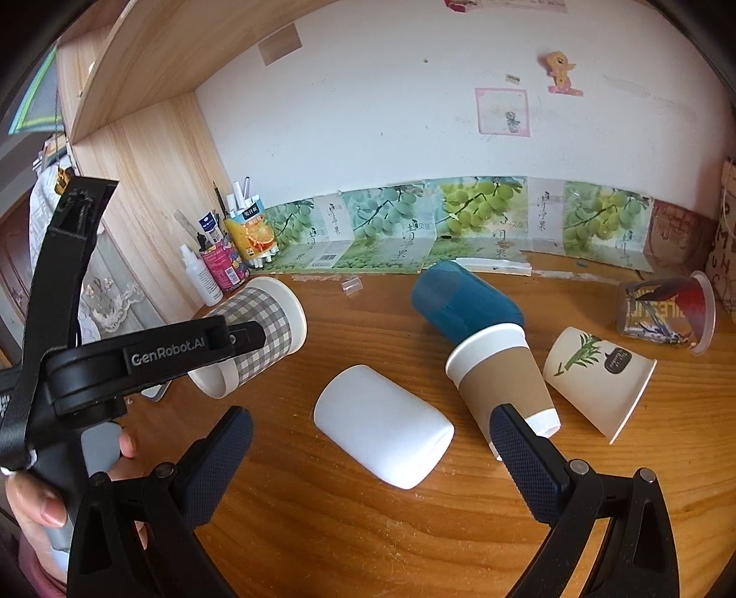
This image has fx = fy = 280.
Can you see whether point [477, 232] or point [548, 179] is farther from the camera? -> Point [477, 232].
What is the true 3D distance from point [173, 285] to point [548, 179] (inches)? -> Approx. 25.7 inches.
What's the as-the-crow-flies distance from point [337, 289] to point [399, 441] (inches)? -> Approx. 11.0 inches.
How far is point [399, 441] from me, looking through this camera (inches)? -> Approx. 6.6 inches.
